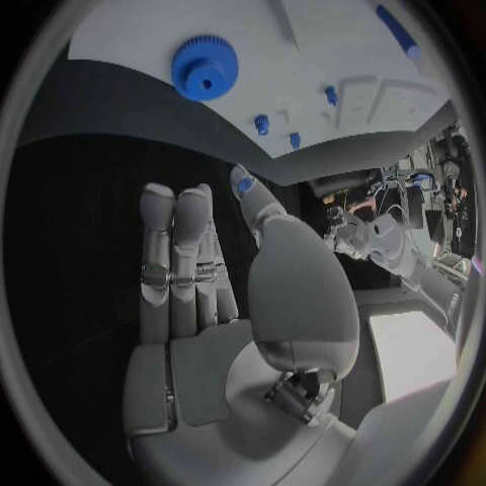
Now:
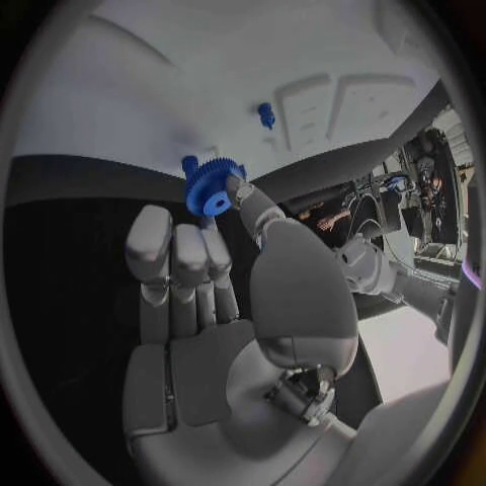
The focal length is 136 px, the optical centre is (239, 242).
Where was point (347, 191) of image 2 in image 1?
[373, 181]
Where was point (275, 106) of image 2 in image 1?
[339, 90]
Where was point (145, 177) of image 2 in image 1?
[215, 128]
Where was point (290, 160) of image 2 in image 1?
[334, 136]
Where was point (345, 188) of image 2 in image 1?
[371, 177]
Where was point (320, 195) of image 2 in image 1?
[347, 181]
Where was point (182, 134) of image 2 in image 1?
[269, 94]
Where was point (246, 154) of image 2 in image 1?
[305, 123]
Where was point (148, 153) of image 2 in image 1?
[235, 103]
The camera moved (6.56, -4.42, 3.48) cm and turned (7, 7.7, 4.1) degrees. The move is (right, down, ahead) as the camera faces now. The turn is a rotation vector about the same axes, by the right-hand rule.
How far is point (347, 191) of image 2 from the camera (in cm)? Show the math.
Match in image 1: (373, 181)
Lens distortion: too large to triangulate
Depth by eye ≈ 103.8 cm
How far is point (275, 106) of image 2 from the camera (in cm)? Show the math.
Match in image 1: (339, 90)
Lens distortion: too large to triangulate
Depth by eye ≈ 10.9 cm
